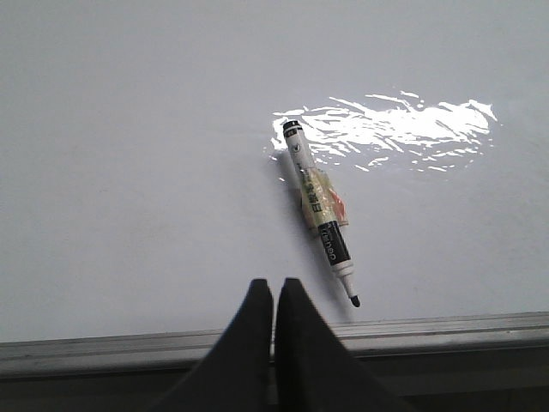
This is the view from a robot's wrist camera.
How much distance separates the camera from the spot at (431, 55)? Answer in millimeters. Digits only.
371
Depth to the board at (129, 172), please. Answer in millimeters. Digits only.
319
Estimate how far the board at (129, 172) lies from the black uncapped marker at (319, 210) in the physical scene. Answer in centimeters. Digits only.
14.5
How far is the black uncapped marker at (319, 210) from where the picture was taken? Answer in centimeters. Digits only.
28.8
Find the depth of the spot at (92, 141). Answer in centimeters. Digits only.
32.7
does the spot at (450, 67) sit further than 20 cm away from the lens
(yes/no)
Yes
